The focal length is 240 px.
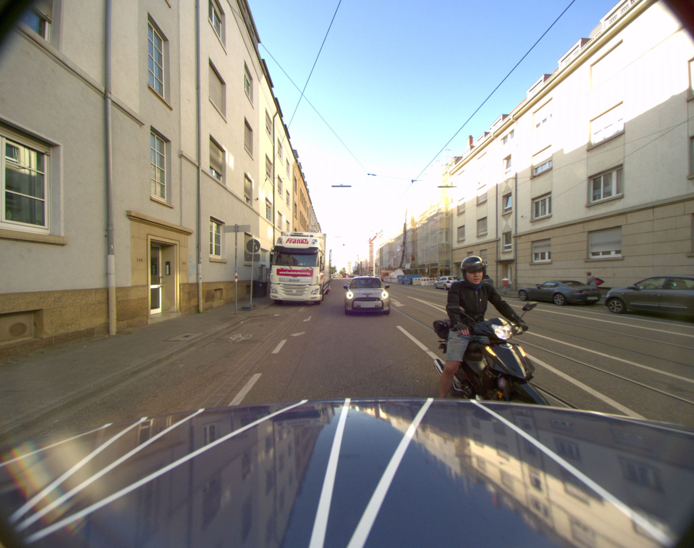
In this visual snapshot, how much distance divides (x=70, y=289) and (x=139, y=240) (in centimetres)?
205

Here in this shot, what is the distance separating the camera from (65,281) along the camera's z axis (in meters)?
4.73

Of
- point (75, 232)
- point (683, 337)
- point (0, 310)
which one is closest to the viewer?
point (0, 310)

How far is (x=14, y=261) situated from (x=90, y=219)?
5.14ft

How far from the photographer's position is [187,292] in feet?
27.9

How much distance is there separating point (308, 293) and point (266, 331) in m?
4.38

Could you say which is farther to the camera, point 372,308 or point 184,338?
point 372,308

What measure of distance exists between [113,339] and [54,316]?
131 cm

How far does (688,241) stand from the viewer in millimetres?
10259

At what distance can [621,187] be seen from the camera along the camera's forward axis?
13.1 m

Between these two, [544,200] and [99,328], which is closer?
[99,328]

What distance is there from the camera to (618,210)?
12.8m

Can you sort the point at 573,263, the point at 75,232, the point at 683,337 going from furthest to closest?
the point at 573,263 > the point at 683,337 > the point at 75,232

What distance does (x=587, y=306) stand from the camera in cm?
1223

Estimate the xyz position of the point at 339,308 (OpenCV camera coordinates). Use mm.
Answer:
(-420, 1550, 12085)

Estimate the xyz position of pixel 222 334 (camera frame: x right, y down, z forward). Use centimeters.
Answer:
(-343, 157, 667)

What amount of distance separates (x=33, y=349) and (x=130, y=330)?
6.35 feet

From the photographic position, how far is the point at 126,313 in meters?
6.05

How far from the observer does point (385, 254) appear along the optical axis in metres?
64.6

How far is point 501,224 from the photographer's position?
22.0 metres

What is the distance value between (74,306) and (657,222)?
20940 mm

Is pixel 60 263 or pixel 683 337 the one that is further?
pixel 683 337

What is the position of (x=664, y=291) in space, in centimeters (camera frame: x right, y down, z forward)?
(1070, 50, 825)
